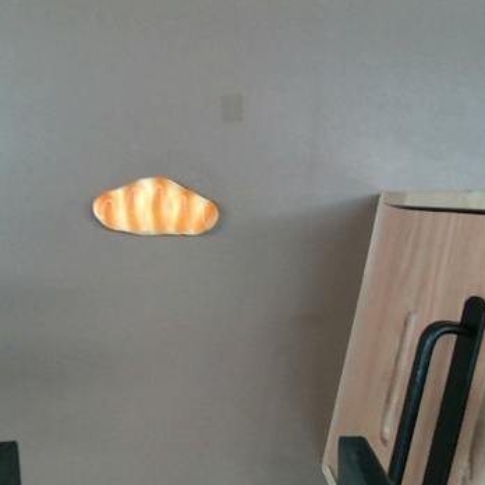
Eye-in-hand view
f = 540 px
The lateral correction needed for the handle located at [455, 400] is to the right.
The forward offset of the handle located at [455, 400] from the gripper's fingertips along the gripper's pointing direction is 0.20 m.
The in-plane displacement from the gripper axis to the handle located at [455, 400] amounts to 0.18 m right and 0.09 m down.
